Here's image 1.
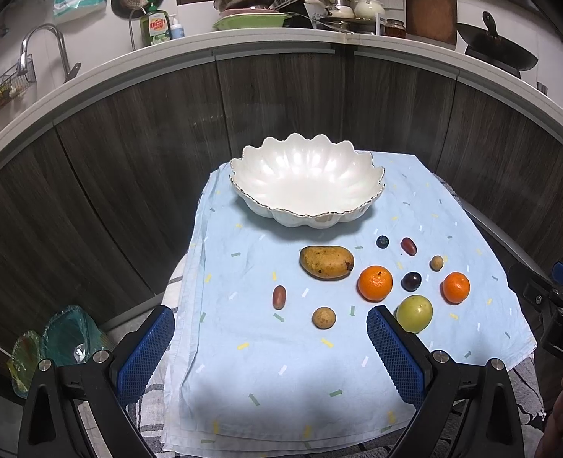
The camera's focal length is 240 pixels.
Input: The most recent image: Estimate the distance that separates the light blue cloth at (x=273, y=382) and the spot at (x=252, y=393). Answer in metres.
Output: Estimated: 0.027 m.
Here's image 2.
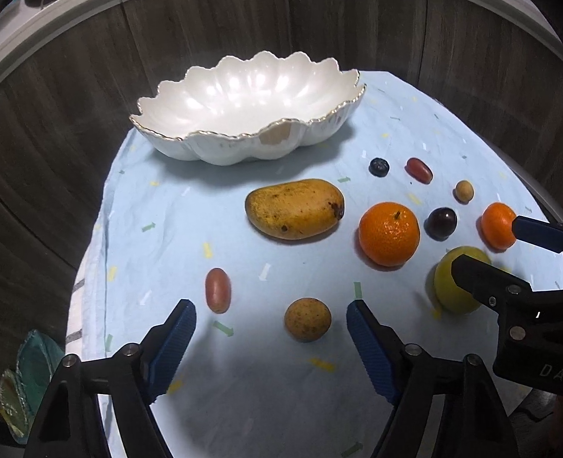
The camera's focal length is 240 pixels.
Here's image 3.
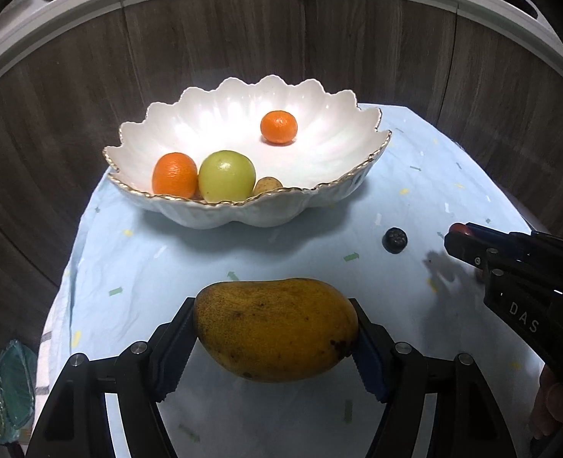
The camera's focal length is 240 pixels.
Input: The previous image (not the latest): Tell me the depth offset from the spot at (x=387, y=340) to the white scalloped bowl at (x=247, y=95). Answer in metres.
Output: The white scalloped bowl at (x=247, y=95) sits 0.255 m further back.
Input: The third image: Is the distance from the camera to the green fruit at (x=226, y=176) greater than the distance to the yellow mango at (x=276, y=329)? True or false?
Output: true
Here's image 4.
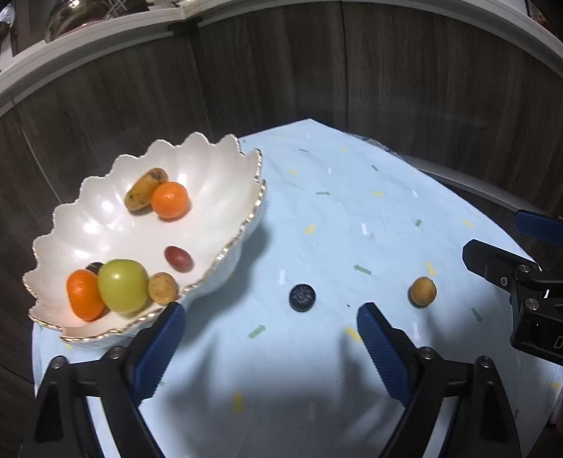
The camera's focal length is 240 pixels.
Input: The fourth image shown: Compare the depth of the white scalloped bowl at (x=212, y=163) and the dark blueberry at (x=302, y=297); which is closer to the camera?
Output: The closer one is the dark blueberry.
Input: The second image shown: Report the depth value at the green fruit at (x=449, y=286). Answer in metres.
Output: Around 0.122 m.
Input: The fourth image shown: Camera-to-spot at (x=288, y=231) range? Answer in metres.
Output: Depth: 0.235 m.
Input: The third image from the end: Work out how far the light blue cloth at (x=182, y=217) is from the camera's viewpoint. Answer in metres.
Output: Maybe 0.200 m.
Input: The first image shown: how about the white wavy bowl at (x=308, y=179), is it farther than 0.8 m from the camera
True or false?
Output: false
